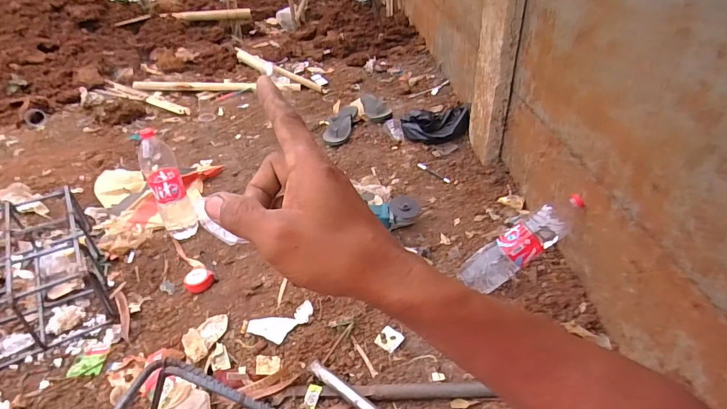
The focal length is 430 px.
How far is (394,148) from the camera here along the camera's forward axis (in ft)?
5.166

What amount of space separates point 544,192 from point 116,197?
1.251m

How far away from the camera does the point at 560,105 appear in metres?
0.990

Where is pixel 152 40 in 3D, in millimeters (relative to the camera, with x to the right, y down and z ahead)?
(-1182, -919, 2398)

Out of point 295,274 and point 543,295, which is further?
point 543,295

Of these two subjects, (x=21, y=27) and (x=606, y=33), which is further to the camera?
(x=21, y=27)

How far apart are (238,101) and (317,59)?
57.3cm

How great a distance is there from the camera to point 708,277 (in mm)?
623

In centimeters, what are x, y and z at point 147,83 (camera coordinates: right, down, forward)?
(-106.2, -59.4, 211.4)

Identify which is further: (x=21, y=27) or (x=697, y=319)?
(x=21, y=27)

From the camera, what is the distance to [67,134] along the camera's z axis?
1.691 m

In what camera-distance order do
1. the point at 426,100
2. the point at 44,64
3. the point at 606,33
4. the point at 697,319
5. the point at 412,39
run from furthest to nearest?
the point at 412,39 > the point at 44,64 > the point at 426,100 > the point at 606,33 > the point at 697,319

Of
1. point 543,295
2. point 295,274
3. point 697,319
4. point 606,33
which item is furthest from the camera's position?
point 543,295

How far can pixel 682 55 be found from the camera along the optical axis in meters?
0.638

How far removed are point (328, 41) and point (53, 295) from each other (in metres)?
1.847

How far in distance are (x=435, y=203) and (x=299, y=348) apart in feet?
1.924

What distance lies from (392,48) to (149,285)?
1857 mm

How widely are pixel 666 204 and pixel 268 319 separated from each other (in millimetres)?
784

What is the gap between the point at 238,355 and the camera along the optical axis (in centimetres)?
88.4

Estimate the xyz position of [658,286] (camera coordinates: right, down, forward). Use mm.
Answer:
(493, 138, 720)

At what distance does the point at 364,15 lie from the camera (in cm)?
267.0

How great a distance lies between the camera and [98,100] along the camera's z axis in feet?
6.227

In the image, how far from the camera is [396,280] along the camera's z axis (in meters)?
0.242
